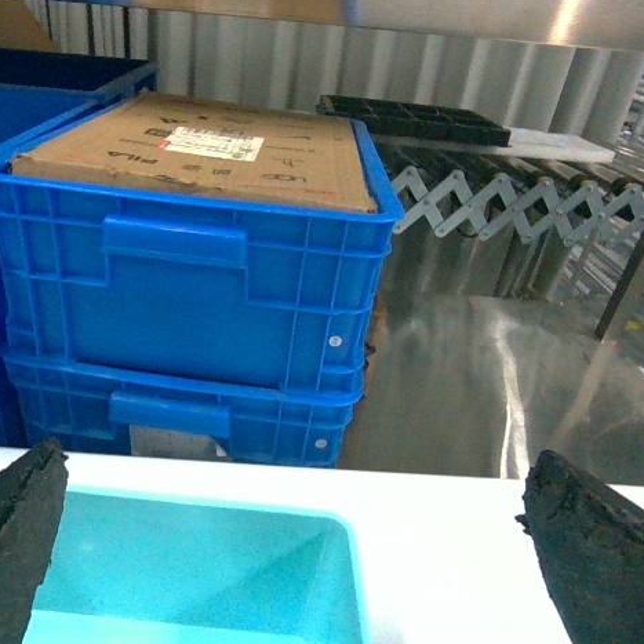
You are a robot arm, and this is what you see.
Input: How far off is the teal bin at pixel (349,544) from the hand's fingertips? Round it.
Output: roughly 19 cm
